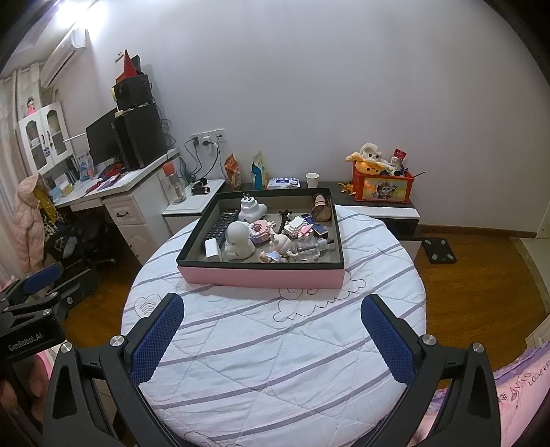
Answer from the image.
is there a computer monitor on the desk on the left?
yes, there's a black monitor on the desk.
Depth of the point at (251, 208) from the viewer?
46.2cm
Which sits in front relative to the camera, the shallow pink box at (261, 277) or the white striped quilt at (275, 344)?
the white striped quilt
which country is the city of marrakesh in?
morocco
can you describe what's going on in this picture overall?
a robot gripper with dark padded fingers is reaching into a room with a white quilted surface in the middle. an open box full of toys and small odds and ends sits on it, with a desk, monitor and black speakers off to the left. more toys and packets are on a low shelf along the plain wall.
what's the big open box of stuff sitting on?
a white quilted cover with wavy grey lines
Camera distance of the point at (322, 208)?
43.9cm
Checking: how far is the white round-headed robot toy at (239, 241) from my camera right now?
37.3cm
